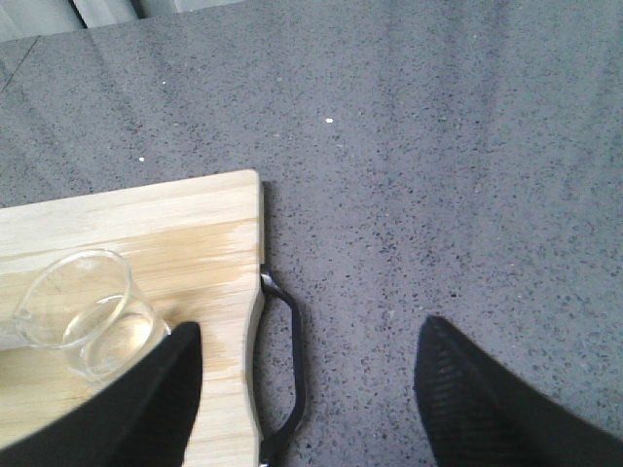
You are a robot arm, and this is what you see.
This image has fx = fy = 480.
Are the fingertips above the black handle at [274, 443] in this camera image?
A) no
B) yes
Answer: B
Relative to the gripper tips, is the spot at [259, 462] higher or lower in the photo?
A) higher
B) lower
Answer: B
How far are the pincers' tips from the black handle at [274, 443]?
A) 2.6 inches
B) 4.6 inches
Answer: B
